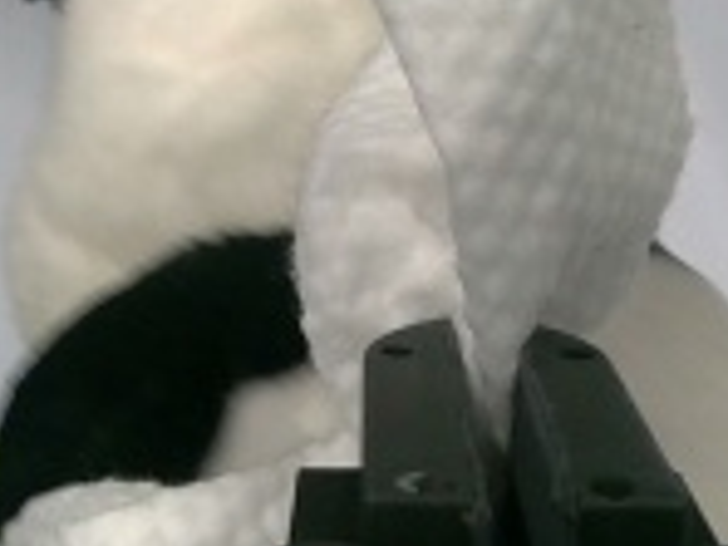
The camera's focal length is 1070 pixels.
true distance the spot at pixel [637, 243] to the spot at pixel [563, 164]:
4 cm
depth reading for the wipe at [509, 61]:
10 cm
